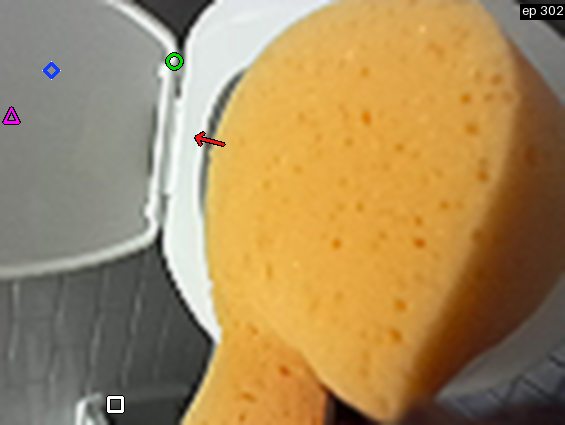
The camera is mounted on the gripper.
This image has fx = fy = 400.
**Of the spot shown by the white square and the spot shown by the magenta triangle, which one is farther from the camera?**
The spot shown by the white square.

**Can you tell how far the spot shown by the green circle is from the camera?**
19.8 inches.

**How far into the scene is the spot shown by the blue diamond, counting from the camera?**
18.9 inches.

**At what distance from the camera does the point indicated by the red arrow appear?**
19.1 inches.

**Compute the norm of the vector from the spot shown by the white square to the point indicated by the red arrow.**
30.6 inches.

